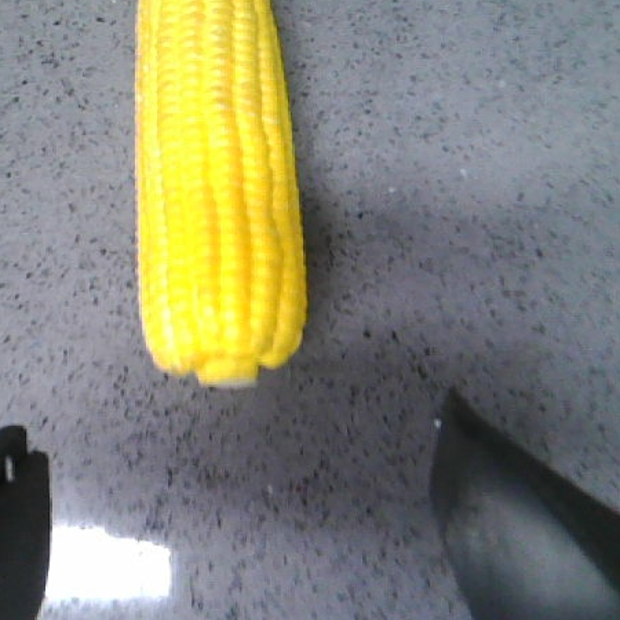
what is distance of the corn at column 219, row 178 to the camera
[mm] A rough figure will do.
197
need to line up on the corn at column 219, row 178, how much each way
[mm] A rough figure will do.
left by 5, up by 30
